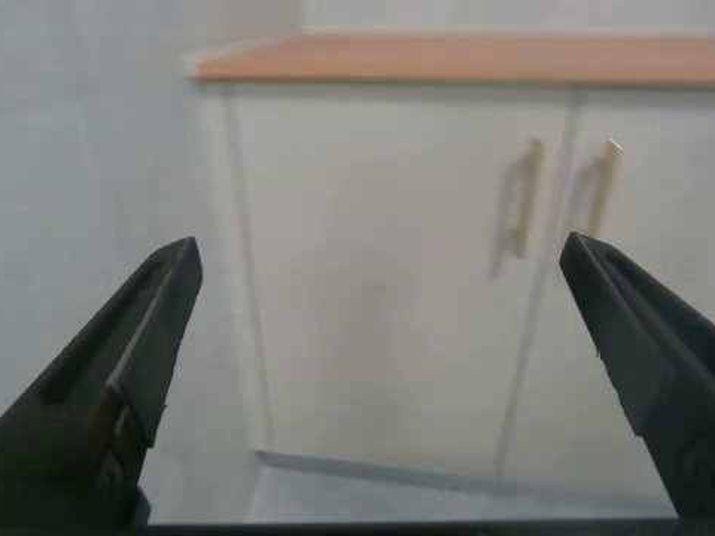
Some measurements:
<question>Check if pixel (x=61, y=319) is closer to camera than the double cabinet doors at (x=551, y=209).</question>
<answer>Yes</answer>
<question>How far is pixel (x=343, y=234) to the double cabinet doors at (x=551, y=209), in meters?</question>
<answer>Approximately 0.261 m.</answer>
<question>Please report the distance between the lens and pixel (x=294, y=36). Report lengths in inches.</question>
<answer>Pixel (x=294, y=36) sits about 34.1 in away.</answer>
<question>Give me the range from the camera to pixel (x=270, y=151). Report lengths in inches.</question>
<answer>Maybe 23.9 in.</answer>
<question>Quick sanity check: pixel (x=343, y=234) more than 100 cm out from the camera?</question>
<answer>No</answer>
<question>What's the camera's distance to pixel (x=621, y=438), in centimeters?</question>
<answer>Around 76.8 cm.</answer>
